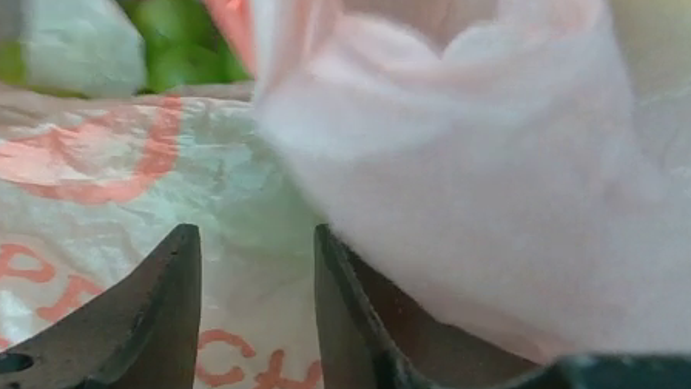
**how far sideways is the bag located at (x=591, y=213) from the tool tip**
Right 6.0 centimetres.

